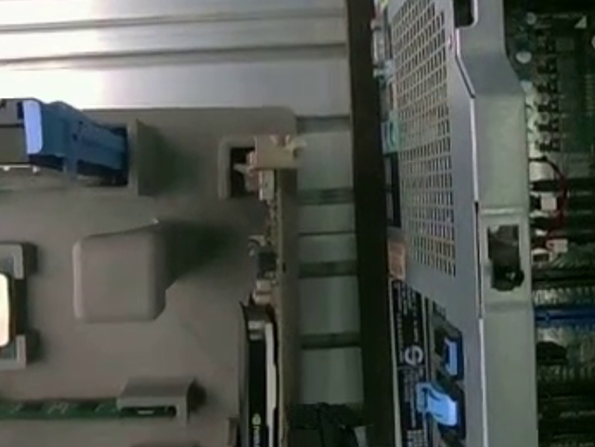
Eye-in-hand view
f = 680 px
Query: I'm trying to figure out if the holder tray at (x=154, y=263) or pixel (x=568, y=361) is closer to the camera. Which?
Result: holder tray at (x=154, y=263)
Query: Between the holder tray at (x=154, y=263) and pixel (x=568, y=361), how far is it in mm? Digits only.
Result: 242
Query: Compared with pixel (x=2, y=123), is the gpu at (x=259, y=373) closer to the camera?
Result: no
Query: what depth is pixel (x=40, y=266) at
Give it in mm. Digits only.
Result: 363
